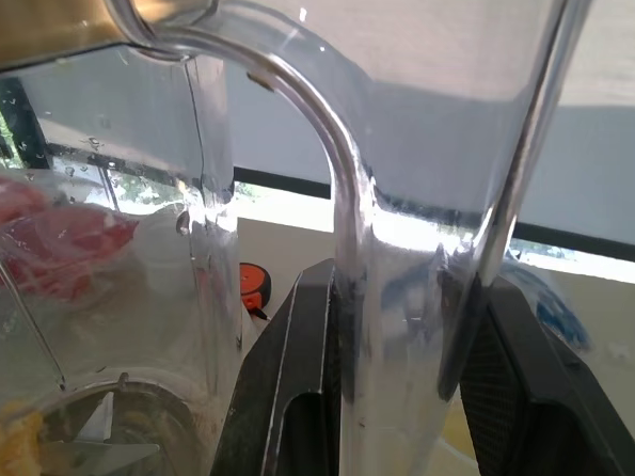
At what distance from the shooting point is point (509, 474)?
0.066 metres

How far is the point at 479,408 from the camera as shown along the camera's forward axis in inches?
2.90

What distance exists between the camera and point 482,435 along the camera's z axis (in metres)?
0.075

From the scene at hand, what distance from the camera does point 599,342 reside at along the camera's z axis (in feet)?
1.385

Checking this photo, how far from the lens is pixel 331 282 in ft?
0.243

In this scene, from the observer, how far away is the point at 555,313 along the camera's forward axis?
0.426 metres

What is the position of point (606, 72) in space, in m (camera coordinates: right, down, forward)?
(0.360, -0.207, 0.521)

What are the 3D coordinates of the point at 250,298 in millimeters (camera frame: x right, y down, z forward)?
(-62, 55, 387)

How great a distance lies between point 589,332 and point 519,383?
17.86 inches

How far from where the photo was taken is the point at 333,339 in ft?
0.220

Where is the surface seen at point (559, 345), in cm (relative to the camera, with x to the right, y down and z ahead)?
(4.4, 2.0, 7.7)

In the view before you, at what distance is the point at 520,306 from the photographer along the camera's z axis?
0.071 m

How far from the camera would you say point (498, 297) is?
2.75 inches
